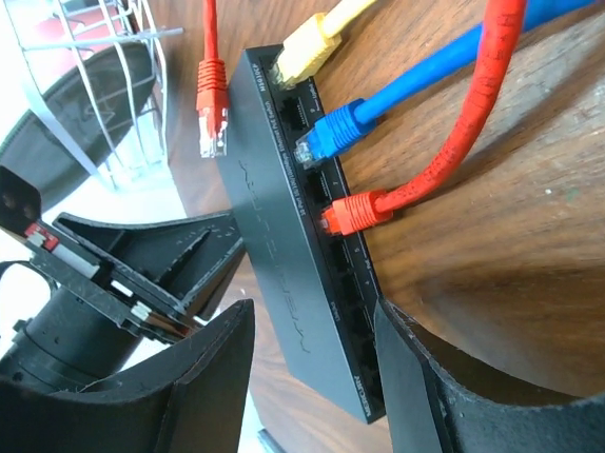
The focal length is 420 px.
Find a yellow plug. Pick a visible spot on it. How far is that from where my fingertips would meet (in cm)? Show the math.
Where the fingertips would meet: pixel (313, 309), depth ≈ 14.9 cm
Yellow plug: pixel (314, 41), depth ≈ 13.4 cm
Ahead = object depth - fingertip depth = 13.4 - 14.9 = -1.5 cm
Right of the fingertips ≈ 0.1 cm
Down from the fingertips ≈ -8.9 cm
Total distance = sqrt(ahead^2 + right^2 + down^2) = sqrt((-1.5)^2 + 0.1^2 + (-8.9)^2) = 9.0 cm
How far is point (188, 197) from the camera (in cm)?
56.6
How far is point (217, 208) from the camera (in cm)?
41.4
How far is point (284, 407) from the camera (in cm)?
45.0
